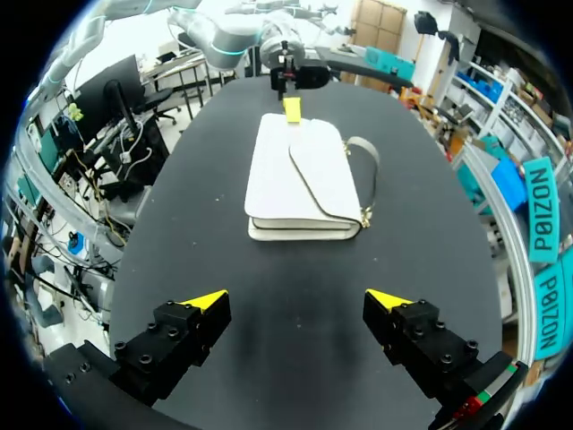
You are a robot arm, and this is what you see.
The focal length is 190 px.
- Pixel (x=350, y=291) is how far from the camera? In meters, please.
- ~0.208 m
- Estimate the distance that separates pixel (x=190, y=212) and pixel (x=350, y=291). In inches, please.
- ~9.6 in
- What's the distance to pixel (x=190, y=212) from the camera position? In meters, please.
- ~0.247 m
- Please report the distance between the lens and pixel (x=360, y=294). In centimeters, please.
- ~20.7 cm
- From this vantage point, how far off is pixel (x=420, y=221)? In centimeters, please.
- ~26.8 cm
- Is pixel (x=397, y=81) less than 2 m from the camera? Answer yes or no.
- yes
